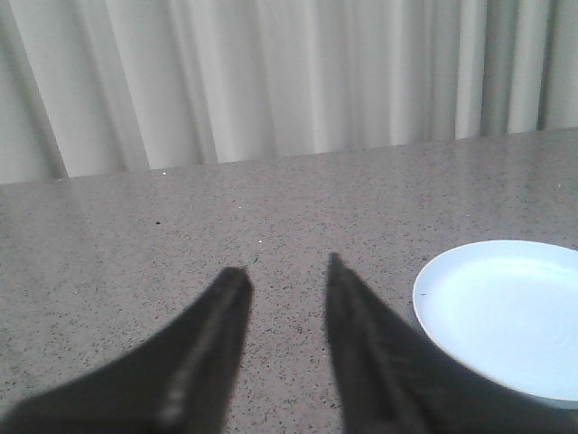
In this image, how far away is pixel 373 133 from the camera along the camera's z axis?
76.6cm

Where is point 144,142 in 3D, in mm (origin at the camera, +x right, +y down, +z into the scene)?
(-252, -94, 768)

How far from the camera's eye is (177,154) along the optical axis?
79.0 centimetres

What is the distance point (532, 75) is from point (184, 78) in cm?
55.7

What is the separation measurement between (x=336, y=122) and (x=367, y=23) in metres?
0.159

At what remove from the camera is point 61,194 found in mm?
747

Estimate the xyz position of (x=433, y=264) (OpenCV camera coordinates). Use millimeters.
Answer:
(135, 64, 421)

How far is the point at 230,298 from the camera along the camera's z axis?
96 mm

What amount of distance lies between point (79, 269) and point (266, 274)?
232mm

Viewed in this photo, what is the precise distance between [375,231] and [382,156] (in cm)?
23.7

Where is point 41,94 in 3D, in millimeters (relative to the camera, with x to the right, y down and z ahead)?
(-404, -167, 729)

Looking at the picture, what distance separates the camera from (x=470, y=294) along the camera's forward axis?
1.326 feet

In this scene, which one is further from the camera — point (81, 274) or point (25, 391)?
point (81, 274)

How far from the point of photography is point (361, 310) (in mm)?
93

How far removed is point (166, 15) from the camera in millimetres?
689

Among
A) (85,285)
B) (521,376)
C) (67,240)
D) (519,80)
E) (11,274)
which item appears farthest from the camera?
(519,80)

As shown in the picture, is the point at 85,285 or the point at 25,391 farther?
the point at 85,285

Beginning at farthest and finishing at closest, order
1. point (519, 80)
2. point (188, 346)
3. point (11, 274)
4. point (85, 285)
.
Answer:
1. point (519, 80)
2. point (11, 274)
3. point (85, 285)
4. point (188, 346)

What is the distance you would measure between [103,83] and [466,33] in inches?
22.98

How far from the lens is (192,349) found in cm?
7.5

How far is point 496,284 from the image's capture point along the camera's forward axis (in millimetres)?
412

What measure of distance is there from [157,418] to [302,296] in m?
0.381

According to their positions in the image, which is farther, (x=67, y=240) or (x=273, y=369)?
(x=67, y=240)
